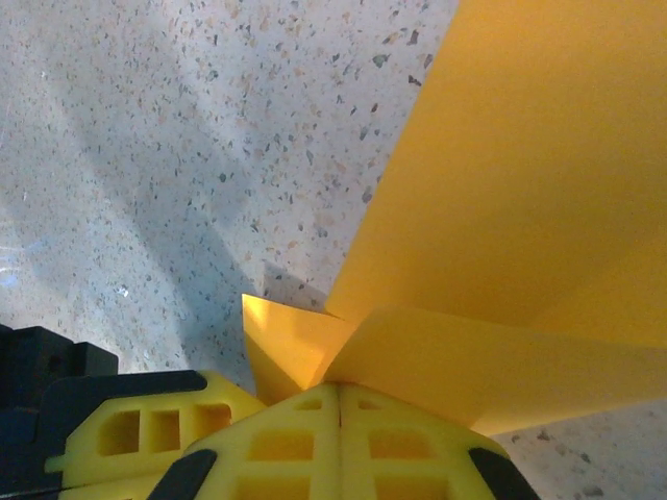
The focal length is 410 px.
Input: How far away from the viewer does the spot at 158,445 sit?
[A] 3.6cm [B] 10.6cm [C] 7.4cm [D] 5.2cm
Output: B
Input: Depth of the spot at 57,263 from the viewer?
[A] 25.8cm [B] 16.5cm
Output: A
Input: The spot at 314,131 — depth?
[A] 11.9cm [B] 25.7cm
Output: A
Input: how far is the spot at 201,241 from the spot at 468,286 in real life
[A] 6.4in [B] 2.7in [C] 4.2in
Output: C
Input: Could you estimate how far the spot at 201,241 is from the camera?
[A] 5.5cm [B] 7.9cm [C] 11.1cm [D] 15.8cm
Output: D
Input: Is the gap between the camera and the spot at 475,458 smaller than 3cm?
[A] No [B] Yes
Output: A
